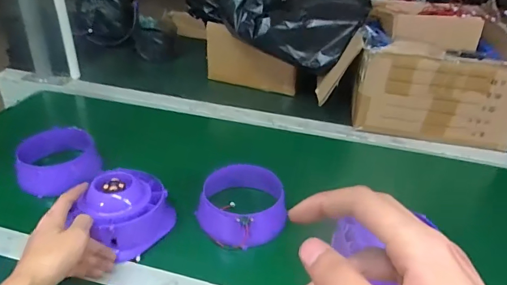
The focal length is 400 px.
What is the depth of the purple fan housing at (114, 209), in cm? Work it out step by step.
Opposite edges: (90, 182), (163, 237)
Actual size ≈ 12.3 cm
Apparent size = sqrt((163 - 90)^2 + (237 - 182)^2) = 91 px
Depth = focal length * actual size / apparent size = 400 * 12.3 / 91 = 54.1 cm
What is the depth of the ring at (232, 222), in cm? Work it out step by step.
Opposite edges: (194, 213), (286, 213)
Actual size ≈ 13.2 cm
Apparent size = 286 - 194 = 92 px
Depth = focal length * actual size / apparent size = 400 * 13.2 / 92 = 57.4 cm
